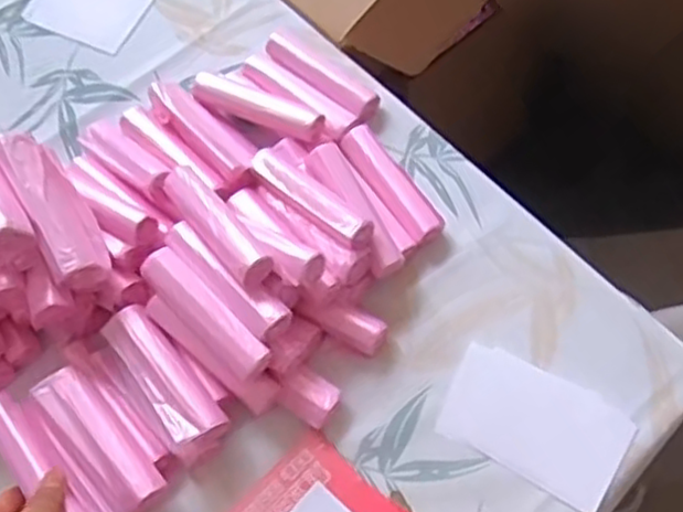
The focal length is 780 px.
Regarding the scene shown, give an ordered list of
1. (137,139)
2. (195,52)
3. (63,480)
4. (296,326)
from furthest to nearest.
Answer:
(195,52)
(137,139)
(296,326)
(63,480)

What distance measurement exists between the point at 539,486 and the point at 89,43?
59.4 centimetres

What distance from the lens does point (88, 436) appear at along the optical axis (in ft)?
1.889

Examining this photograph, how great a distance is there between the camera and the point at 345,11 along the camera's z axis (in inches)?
29.52

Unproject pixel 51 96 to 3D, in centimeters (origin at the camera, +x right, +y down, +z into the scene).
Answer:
(-28.2, -15.5, 77.4)

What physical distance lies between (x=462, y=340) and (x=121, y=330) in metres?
0.269

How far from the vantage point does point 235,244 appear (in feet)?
1.938

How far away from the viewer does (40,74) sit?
786 mm

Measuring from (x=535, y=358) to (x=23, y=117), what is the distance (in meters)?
0.529

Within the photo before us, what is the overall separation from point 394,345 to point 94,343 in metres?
0.240

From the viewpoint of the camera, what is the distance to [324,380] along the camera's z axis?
61.2cm

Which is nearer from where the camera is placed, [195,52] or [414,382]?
[414,382]

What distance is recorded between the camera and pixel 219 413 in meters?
0.584

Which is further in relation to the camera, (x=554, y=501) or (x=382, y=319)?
(x=382, y=319)

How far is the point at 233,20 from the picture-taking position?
0.790 meters

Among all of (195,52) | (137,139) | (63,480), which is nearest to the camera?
(63,480)

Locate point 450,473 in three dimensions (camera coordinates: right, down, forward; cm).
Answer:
(8.3, 16.5, 59.0)

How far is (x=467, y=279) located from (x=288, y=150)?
0.619 ft

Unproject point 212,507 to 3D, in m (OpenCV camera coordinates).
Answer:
(-0.098, 0.191, 0.601)

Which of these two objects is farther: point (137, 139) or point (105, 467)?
point (137, 139)

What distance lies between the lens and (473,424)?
60.5cm

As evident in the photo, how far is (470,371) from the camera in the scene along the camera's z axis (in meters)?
0.622

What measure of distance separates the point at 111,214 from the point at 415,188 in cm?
24.9
